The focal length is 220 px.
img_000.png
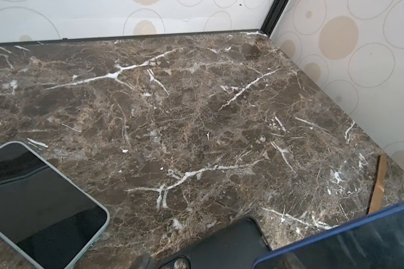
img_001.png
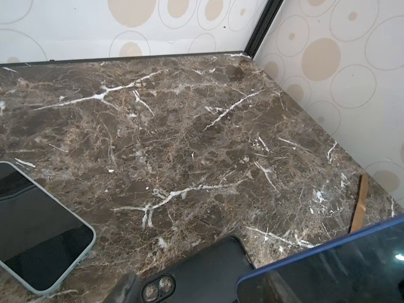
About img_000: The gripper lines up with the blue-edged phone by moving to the left.
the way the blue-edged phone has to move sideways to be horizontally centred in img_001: right.
